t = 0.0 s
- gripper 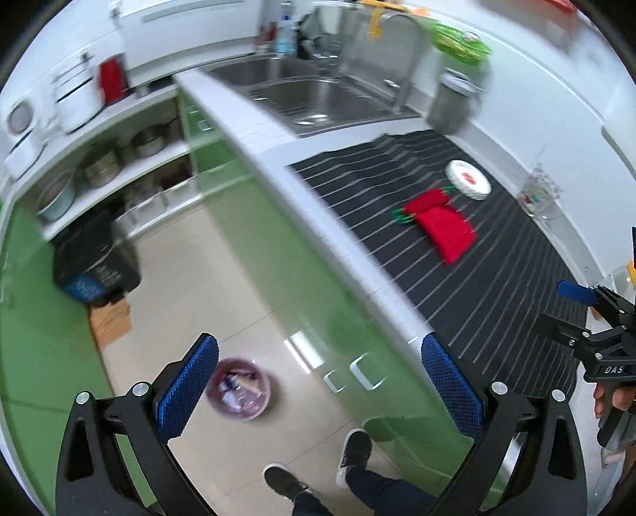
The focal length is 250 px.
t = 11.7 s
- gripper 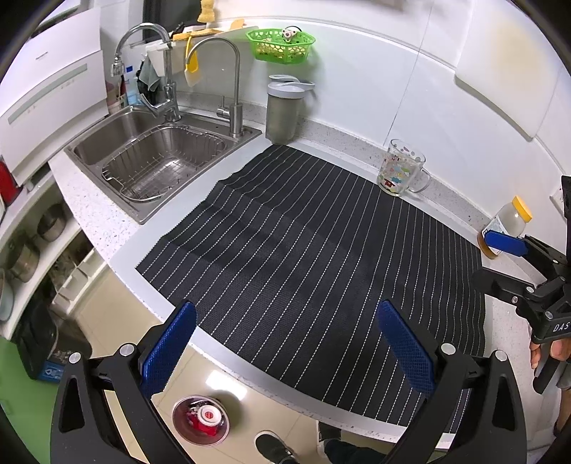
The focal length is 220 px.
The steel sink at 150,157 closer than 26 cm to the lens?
nope

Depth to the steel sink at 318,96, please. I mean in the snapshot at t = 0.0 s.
about 63.4 cm

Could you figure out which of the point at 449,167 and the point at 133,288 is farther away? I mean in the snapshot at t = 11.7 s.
the point at 449,167

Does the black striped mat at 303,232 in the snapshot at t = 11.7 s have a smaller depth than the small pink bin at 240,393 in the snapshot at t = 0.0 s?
yep

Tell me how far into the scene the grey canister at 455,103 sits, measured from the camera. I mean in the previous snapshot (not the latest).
about 41.8 cm

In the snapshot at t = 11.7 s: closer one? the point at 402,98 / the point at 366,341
the point at 366,341

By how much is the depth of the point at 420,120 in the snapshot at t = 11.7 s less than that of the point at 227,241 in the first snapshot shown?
82.9 cm

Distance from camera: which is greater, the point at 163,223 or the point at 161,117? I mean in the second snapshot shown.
the point at 161,117

